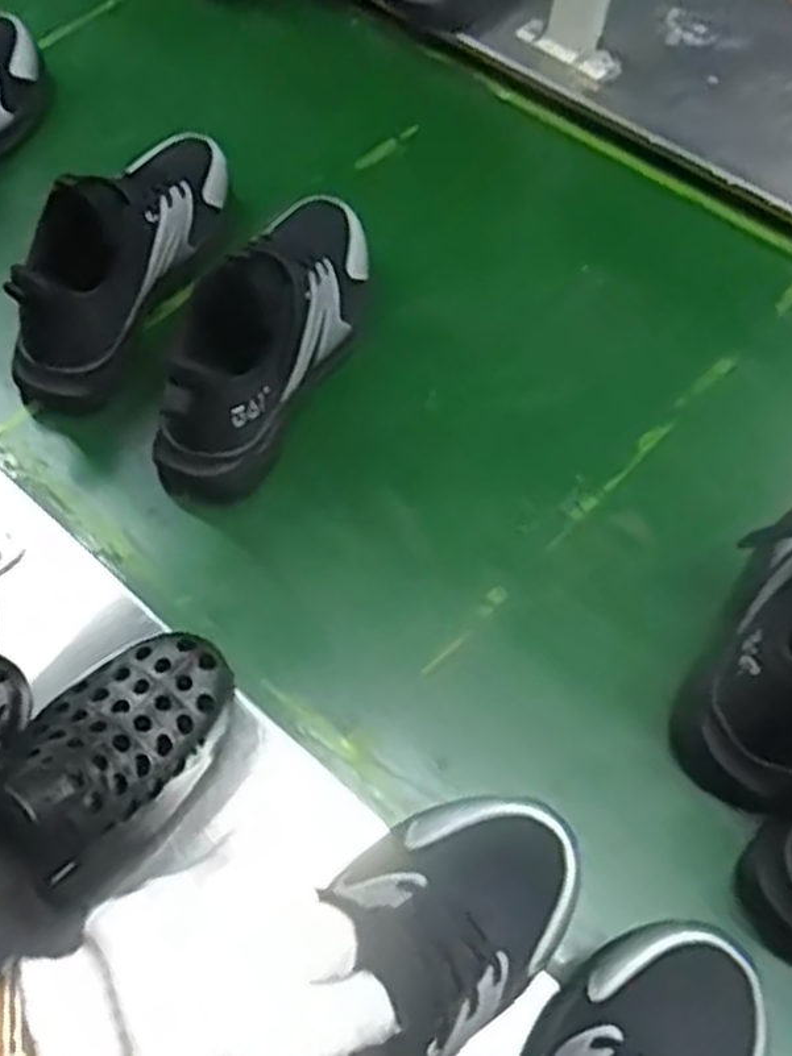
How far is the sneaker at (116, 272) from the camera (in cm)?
70.1
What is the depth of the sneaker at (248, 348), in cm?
66.7
